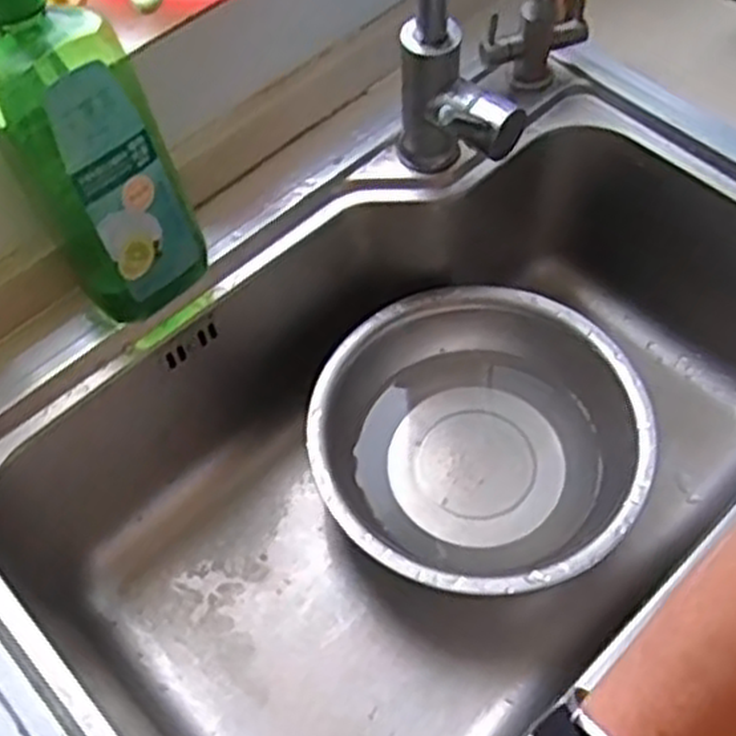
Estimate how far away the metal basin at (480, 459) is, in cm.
74.7
